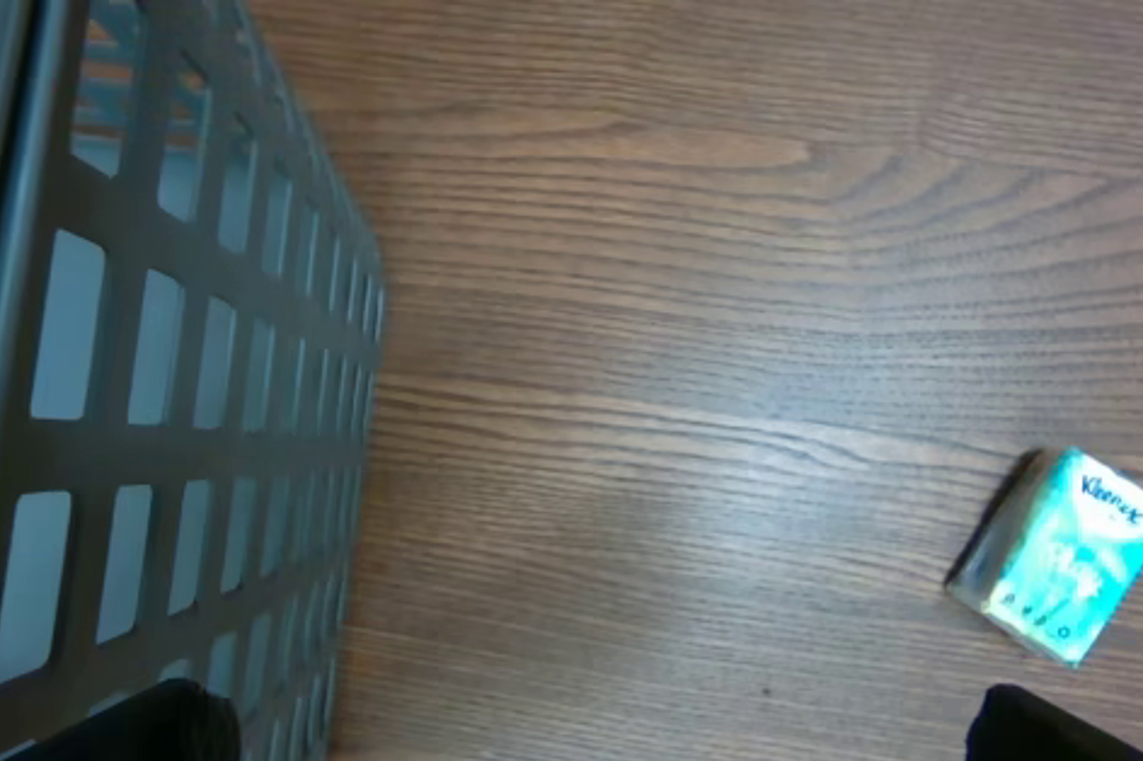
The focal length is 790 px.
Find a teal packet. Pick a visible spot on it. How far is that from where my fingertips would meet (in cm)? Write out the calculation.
Where the fingertips would meet: pixel (588, 716), depth ≈ 9.5 cm
Teal packet: pixel (1073, 531), depth ≈ 30.5 cm
Forward = object depth − fingertip depth = 30.5 − 9.5 = 21.0 cm
Right of the fingertips ≈ 18.8 cm
Down from the fingertips ≈ 0.3 cm
Distance = √(forward² + right² + down²) = √(21.0² + 18.8² + 0.3²) = 28.2 cm
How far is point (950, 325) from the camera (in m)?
0.34
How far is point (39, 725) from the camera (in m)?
0.11
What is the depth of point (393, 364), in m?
0.34
